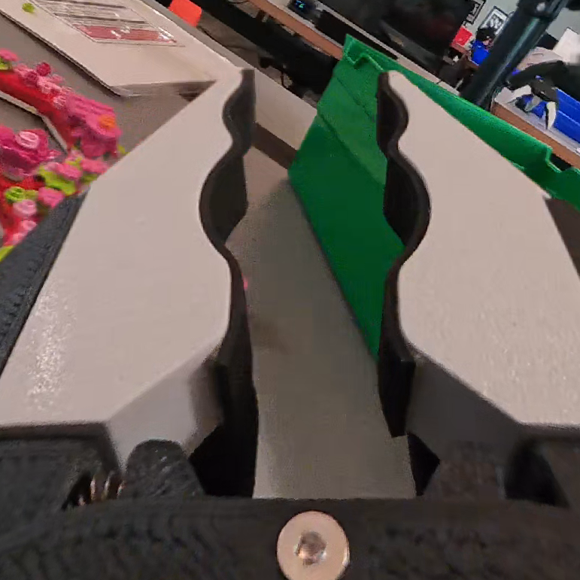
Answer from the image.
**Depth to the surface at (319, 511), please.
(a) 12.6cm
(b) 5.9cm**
(b) 5.9cm

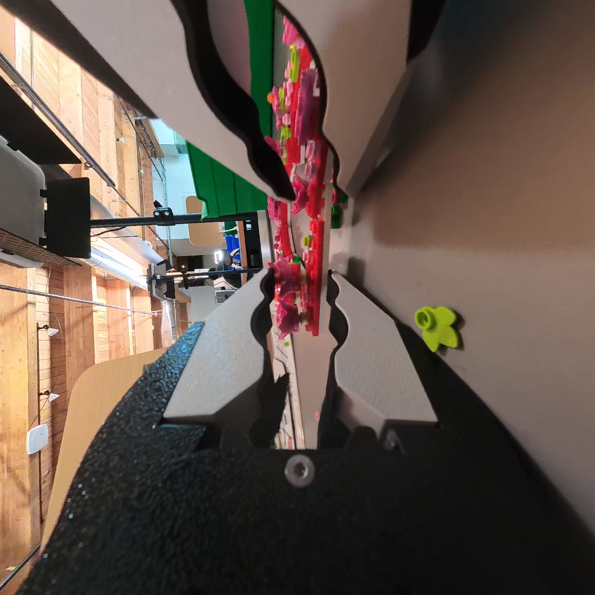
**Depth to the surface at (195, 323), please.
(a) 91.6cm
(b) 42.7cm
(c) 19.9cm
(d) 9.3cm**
(d) 9.3cm

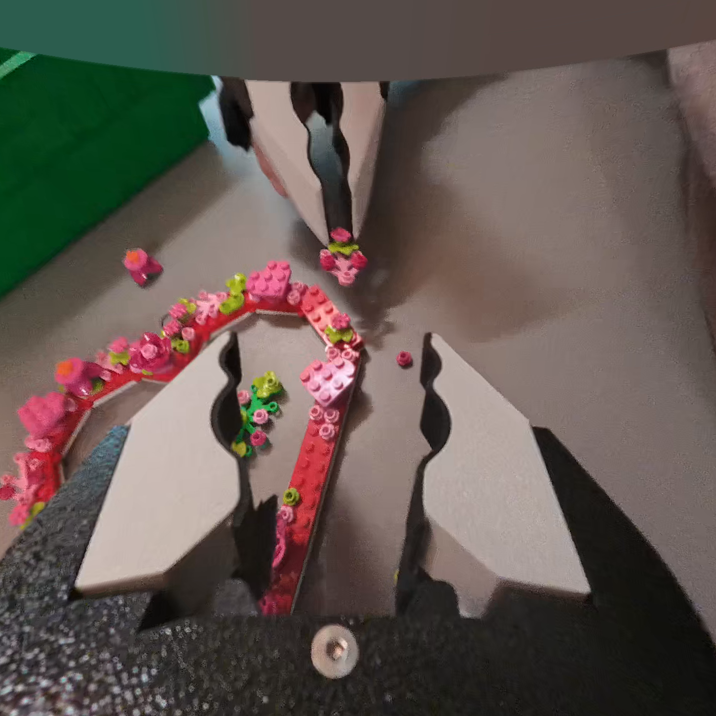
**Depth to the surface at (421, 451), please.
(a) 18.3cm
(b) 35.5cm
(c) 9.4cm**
(a) 18.3cm

